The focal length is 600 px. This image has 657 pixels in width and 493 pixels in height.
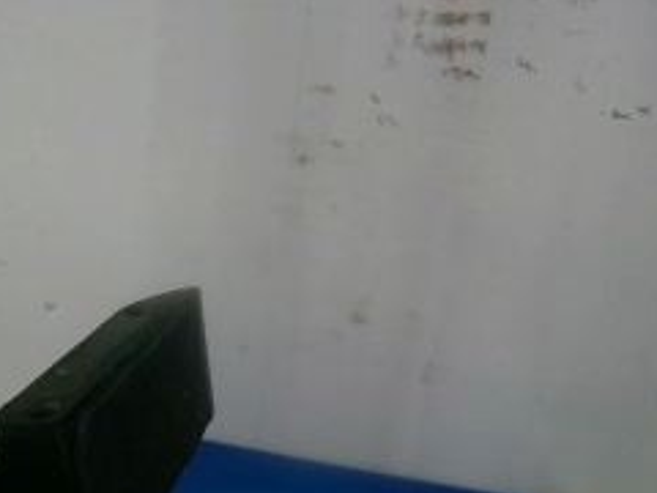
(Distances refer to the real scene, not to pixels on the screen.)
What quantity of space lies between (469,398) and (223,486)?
11.7cm

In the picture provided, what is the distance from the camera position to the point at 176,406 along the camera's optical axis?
0.282 feet

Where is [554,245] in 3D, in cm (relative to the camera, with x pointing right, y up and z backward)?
(9.9, 0.1, -25.2)

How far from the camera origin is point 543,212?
251 millimetres

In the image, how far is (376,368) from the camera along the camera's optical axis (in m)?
0.277

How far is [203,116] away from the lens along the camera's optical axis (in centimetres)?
27.9

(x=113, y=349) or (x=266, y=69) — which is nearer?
(x=113, y=349)

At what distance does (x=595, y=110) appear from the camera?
0.241 m

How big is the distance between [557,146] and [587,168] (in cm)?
1.6

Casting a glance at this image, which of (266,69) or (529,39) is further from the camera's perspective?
(266,69)

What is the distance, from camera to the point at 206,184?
0.283 m

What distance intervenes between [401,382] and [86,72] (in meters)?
0.203

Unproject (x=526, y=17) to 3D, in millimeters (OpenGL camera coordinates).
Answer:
(82, 94, -243)

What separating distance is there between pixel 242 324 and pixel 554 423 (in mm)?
154

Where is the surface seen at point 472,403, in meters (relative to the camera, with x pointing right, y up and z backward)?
(0.067, -0.074, -0.269)

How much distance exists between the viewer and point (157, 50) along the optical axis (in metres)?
0.280

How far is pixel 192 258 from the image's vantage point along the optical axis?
290 mm

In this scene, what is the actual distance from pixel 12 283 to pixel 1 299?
1.1 centimetres

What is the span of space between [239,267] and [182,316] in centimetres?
19.7

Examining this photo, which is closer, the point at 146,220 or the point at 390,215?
the point at 390,215

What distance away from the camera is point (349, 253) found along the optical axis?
27.2 centimetres

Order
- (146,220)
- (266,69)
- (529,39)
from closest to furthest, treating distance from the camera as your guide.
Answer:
(529,39) → (266,69) → (146,220)

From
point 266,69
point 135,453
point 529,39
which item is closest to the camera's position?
point 135,453
